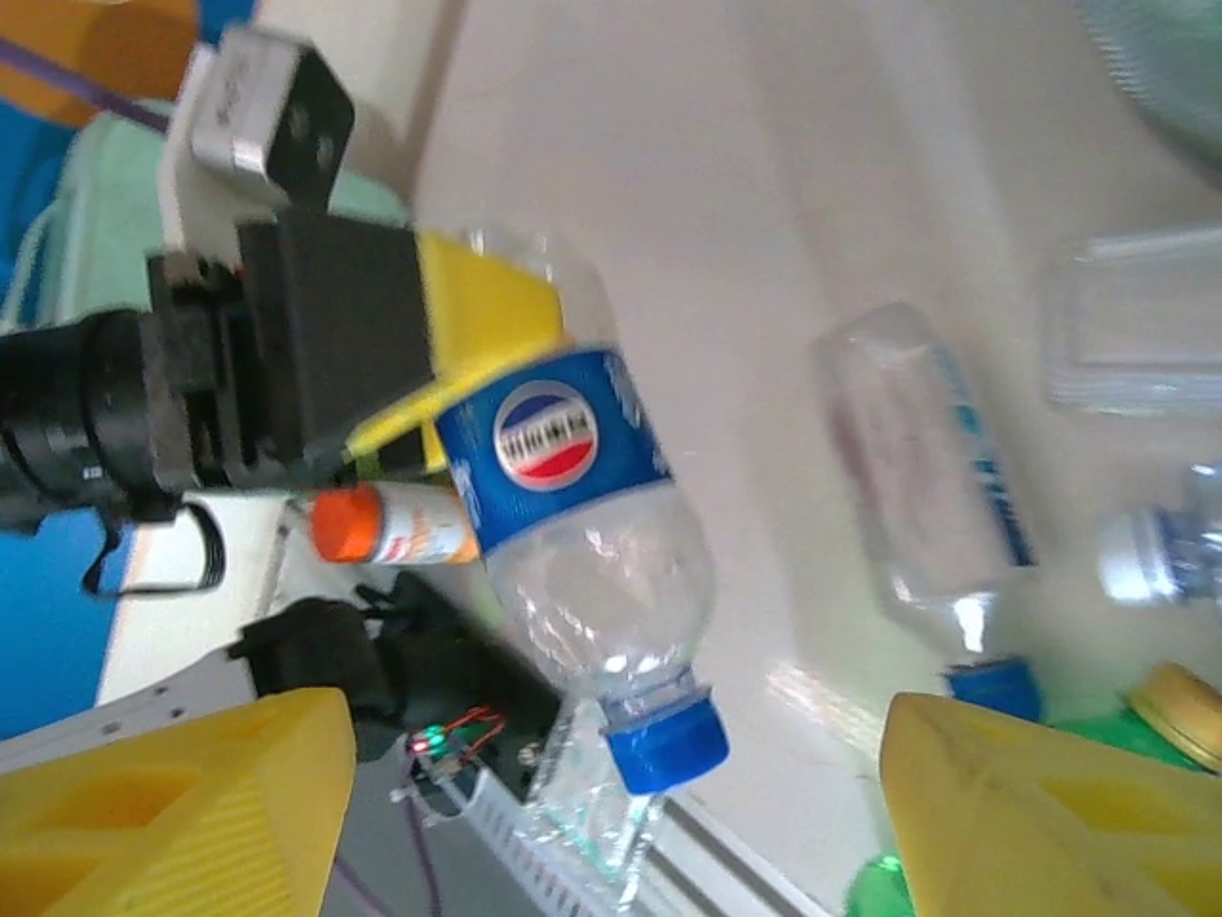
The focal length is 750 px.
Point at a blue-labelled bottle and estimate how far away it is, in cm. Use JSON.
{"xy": [587, 530], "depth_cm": 18.5}
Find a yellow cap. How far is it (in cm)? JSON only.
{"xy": [1173, 698], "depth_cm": 22.8}
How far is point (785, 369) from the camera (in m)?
0.375
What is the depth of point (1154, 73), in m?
0.209
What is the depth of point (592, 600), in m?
0.183
